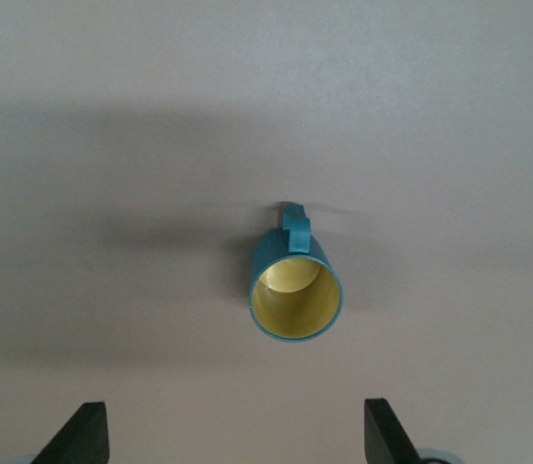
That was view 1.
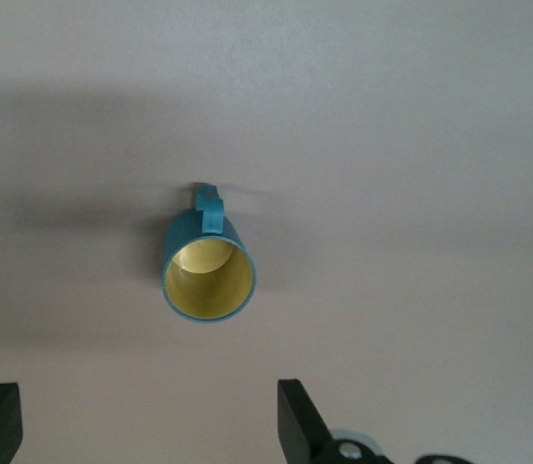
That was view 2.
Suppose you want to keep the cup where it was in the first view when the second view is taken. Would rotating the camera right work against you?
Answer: yes
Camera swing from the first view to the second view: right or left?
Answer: right
